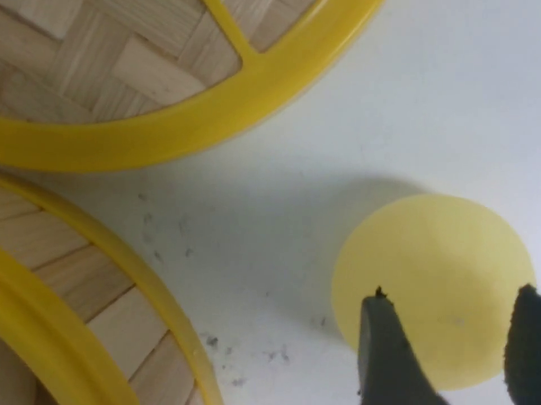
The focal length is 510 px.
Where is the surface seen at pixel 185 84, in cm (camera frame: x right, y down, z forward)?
(-2.4, -3.3, 14.2)

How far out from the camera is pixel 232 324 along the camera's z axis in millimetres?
169

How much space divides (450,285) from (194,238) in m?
0.080

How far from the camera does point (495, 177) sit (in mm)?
156

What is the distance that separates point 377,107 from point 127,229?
0.294ft

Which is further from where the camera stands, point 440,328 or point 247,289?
point 247,289

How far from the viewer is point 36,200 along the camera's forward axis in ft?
0.509

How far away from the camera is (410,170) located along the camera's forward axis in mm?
159

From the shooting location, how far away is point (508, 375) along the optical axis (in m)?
0.110

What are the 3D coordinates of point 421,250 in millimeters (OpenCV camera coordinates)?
(39, 12, 132)

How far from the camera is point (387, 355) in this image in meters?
0.090

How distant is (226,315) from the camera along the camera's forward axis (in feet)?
0.553

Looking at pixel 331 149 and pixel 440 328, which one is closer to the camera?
pixel 440 328

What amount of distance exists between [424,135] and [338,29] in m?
0.042

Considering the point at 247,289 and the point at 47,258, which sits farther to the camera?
the point at 247,289

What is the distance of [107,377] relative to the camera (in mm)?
114

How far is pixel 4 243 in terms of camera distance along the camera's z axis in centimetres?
12.2

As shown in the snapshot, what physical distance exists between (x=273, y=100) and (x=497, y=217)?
0.068 meters

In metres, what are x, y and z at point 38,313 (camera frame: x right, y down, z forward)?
(-0.051, 0.024, 0.111)

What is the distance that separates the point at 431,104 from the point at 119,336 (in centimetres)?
11.1

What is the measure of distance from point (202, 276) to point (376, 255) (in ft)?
0.200
